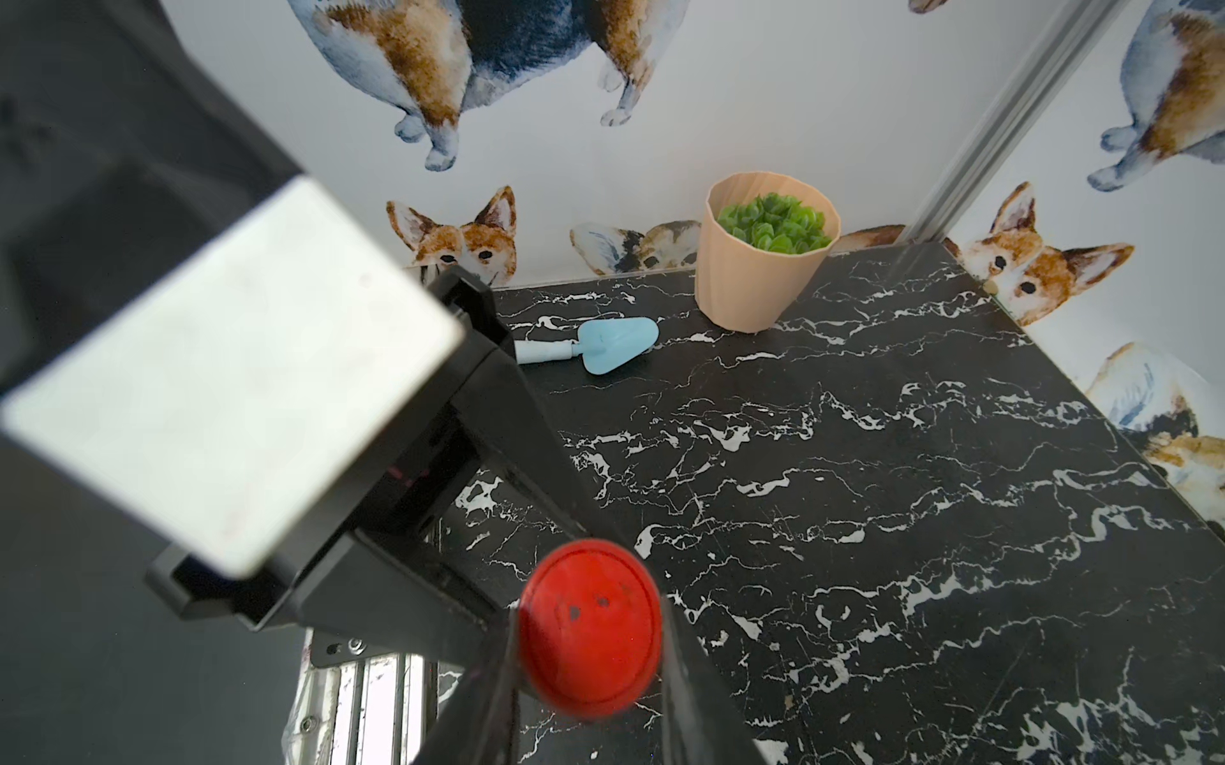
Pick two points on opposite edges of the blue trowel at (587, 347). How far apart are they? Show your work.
Physical size ≈ 5.9 cm
Edges: (585, 321), (589, 372)
Size in the image = √((589 - 585)² + (372 - 321)²) = 51 px
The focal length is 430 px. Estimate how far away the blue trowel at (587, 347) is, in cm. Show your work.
Distance = focal length × physical size / size in the image = 430 × 5.9 / 51 = 49.7 cm
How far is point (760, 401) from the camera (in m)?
0.449
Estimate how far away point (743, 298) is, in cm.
45.0
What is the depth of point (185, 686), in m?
0.306
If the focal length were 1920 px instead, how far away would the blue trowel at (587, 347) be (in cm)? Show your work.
Distance = focal length × physical size / size in the image = 1920 × 5.9 / 51 = 222.1 cm
